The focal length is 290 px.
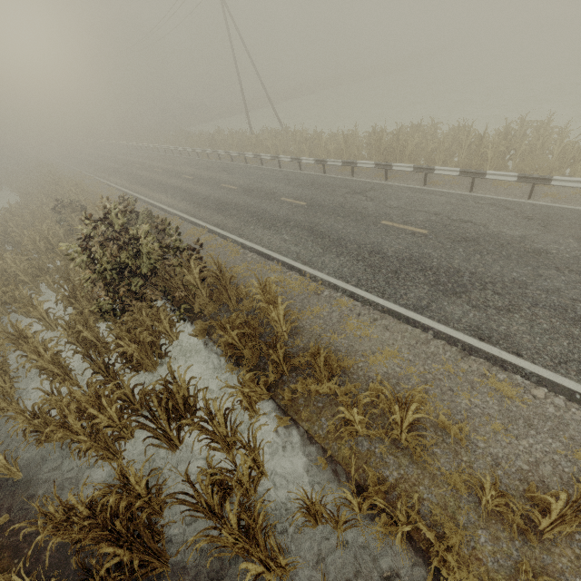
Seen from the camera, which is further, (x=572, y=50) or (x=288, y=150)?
(x=572, y=50)

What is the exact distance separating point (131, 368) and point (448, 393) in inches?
307

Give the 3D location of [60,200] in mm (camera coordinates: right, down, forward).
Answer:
(-14495, -5689, 18297)

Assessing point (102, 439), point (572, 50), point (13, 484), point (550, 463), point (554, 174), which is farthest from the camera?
point (572, 50)

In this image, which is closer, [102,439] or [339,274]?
[102,439]

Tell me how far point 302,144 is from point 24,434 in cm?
2060

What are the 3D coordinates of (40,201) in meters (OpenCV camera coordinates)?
(-17.11, -6.12, 19.88)

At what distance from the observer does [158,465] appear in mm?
6180

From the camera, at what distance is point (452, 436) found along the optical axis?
4953 millimetres

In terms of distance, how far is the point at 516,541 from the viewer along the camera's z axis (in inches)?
159

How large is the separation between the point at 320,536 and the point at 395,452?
183cm

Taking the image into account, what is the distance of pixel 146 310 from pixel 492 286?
961 cm

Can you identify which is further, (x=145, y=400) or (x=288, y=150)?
(x=288, y=150)

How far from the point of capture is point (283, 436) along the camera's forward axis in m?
6.14

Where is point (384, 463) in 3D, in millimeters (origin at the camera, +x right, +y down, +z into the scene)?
(1658, 3051, 5125)

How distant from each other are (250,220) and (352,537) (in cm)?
1190

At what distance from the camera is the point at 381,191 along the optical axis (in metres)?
13.3

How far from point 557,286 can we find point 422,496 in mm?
5977

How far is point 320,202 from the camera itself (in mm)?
13445

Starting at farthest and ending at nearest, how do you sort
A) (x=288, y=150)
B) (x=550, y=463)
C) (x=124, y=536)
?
(x=288, y=150) > (x=550, y=463) > (x=124, y=536)

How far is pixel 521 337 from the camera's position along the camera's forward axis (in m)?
6.23

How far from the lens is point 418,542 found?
4.38 meters
